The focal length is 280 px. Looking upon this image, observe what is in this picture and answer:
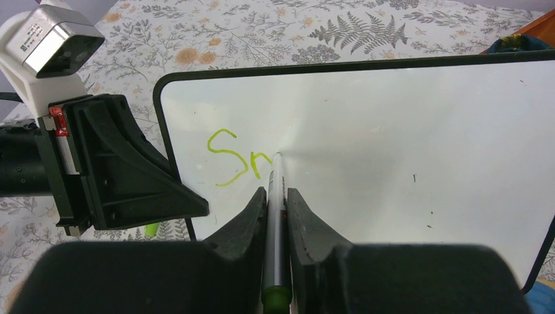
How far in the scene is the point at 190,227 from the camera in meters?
0.259

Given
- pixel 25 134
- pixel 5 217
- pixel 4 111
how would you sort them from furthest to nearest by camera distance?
pixel 4 111
pixel 5 217
pixel 25 134

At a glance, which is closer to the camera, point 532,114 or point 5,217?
point 532,114

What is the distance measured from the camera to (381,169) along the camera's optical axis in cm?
21.6

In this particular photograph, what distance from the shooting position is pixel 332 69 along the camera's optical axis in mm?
187

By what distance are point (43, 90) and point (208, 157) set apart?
117mm

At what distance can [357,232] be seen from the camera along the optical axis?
24.4 centimetres

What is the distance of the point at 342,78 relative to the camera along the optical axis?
18.8 centimetres

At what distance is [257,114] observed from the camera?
204 millimetres

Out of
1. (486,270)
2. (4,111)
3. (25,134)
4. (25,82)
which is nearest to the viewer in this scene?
(486,270)

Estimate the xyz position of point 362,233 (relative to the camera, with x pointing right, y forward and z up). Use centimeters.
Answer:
(7.1, 24.5, -6.4)

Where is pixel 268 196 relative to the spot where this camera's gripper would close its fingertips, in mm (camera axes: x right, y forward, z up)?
(-5, 2, -1)

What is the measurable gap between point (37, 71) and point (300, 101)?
0.558 ft

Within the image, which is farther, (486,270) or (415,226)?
(415,226)

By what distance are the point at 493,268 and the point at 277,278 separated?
0.202ft

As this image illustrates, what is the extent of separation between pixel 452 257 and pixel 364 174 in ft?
0.626

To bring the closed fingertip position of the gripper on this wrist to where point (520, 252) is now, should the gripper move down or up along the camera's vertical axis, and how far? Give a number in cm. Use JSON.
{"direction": "down", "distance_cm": 6.1}

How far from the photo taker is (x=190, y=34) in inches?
20.17

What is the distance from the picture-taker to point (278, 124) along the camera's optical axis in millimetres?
206

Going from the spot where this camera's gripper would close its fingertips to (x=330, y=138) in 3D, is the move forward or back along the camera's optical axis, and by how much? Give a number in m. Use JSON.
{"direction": "forward", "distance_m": 0.059}

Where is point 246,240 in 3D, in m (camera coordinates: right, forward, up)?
(-0.010, 0.080, -0.023)

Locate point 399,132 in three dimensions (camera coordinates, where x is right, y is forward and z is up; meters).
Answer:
(0.085, 0.202, 0.020)

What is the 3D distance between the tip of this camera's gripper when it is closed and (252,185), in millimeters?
84

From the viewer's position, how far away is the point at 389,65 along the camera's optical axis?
0.182 m

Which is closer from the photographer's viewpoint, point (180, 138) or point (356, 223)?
point (180, 138)

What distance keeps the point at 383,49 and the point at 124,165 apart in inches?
15.69

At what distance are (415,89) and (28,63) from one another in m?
0.249
